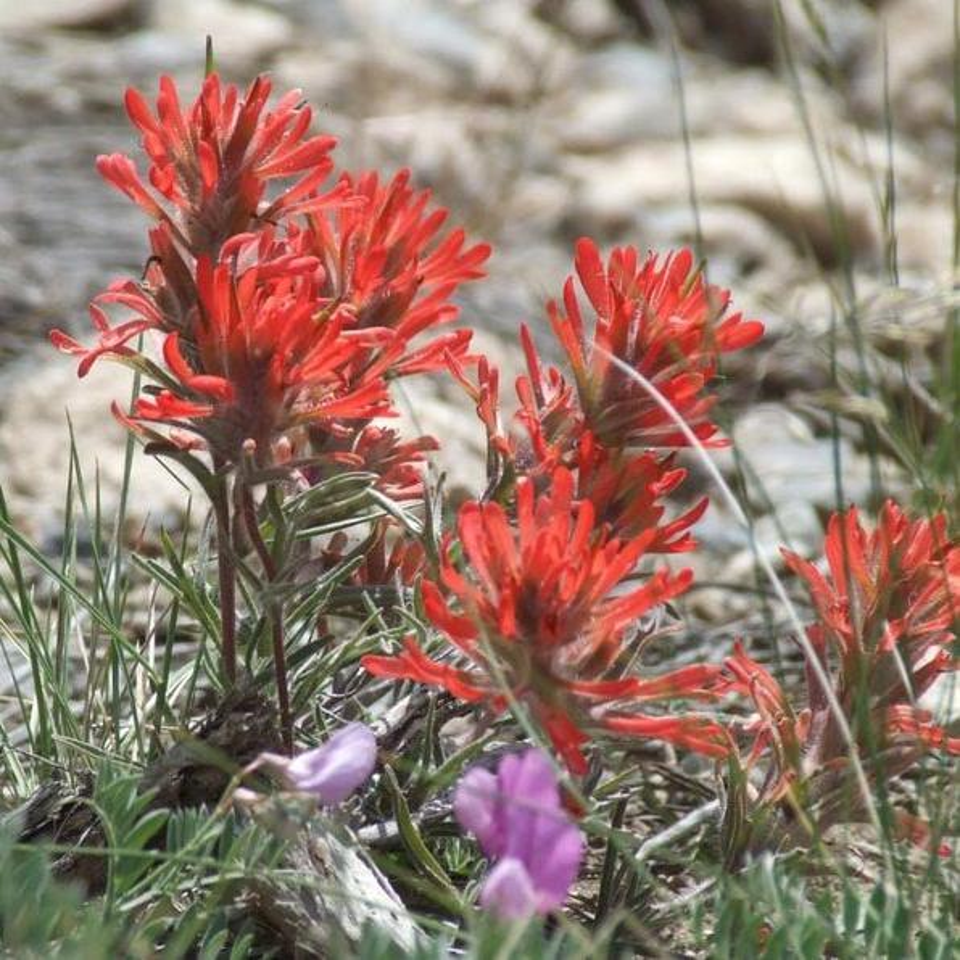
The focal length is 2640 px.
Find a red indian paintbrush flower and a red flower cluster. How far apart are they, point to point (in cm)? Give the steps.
Red indian paintbrush flower: at (553, 622), depth ≈ 47.3 cm
Red flower cluster: at (582, 516), depth ≈ 46.5 cm
Offset in the image plane ≈ 2.0 cm
Depth offset = 47.3 − 46.5 = 0.8 cm
Total distance = √(offset in the image plane² + depth offset²) = √(2.0² + 0.8²) = 2.2 cm
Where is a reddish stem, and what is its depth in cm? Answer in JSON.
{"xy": [226, 585], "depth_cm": 51.9}
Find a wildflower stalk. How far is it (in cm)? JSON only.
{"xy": [785, 603], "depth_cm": 50.5}
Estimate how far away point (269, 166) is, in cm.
51.2
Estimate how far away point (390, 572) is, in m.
0.567
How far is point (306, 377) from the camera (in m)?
0.490
